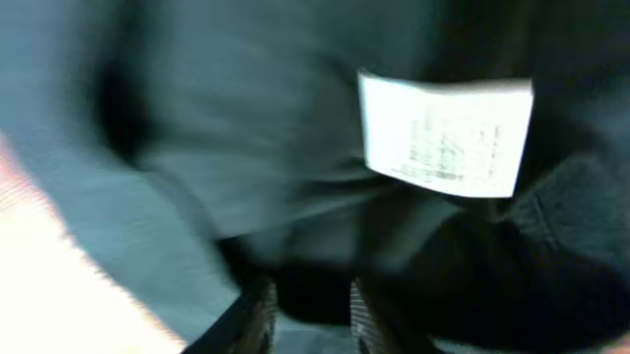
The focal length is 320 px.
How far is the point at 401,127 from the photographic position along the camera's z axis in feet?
0.374

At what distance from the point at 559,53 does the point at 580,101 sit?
0.055ft

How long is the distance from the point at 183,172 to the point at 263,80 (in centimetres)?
6.6

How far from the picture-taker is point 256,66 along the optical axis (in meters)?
0.119

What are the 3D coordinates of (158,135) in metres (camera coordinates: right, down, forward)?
(-0.072, -0.019, 0.150)

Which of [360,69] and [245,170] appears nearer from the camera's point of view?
[360,69]

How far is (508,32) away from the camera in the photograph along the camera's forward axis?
9.3 cm

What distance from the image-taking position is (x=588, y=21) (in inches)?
3.32

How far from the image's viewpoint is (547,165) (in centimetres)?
10.8

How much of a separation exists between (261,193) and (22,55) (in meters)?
0.126

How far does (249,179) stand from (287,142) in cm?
2.9

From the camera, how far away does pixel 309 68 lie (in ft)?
0.374

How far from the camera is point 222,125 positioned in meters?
0.138

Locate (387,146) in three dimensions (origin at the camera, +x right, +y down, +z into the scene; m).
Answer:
(0.028, -0.011, 0.120)

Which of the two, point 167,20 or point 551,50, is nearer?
point 551,50

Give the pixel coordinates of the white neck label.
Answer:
(448,133)

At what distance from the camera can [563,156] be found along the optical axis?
4.13 inches

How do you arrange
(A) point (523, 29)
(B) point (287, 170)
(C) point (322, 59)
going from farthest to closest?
1. (B) point (287, 170)
2. (C) point (322, 59)
3. (A) point (523, 29)
